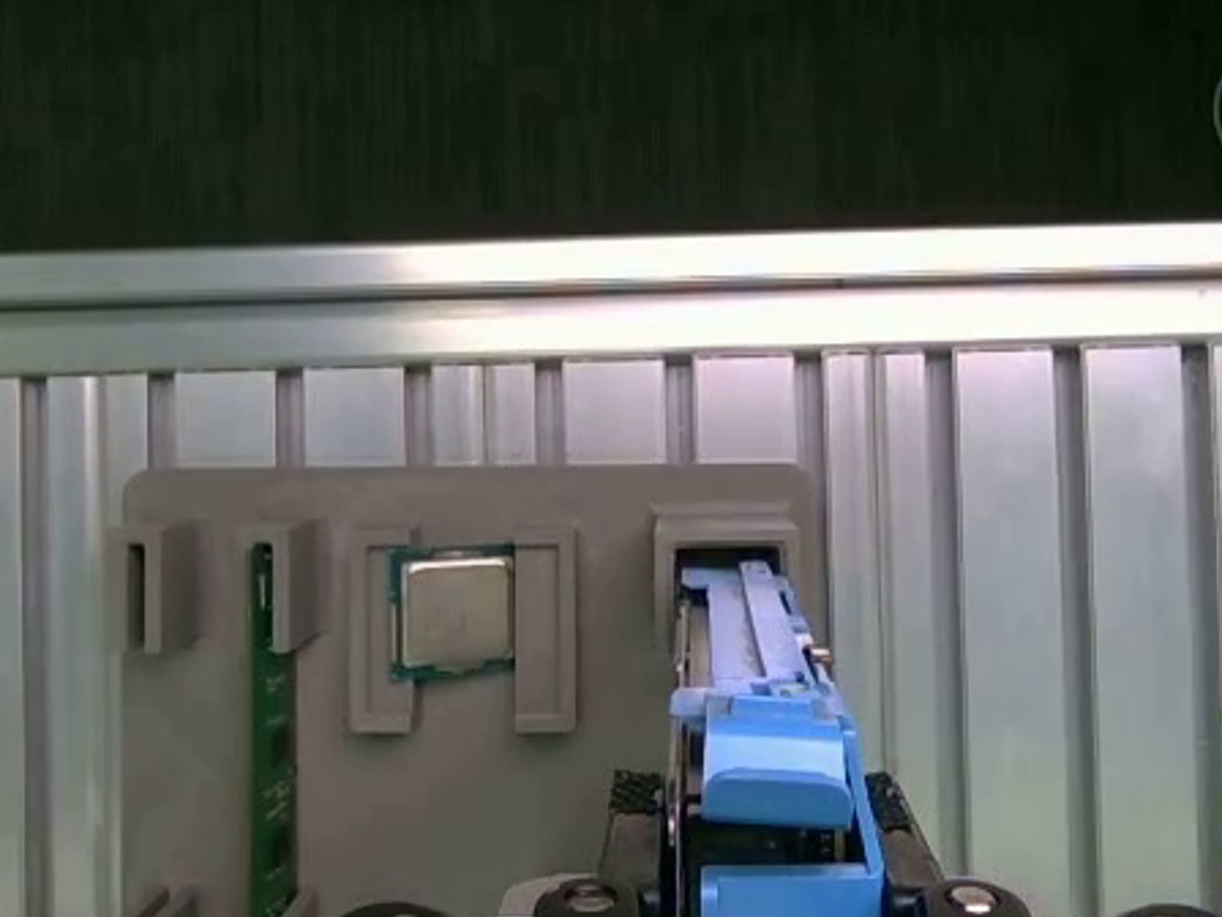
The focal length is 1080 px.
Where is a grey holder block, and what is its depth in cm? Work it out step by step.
Position in the image: (546, 618)
Edges: (545, 528), (545, 732)
Apparent size = 732 - 528 = 204 px
True size ~ 5.9 cm
Depth = focal length * true size / apparent size = 1080 * 5.9 / 204 = 31.2 cm
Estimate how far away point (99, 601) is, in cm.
32.3
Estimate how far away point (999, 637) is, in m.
0.33
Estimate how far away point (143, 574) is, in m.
0.30
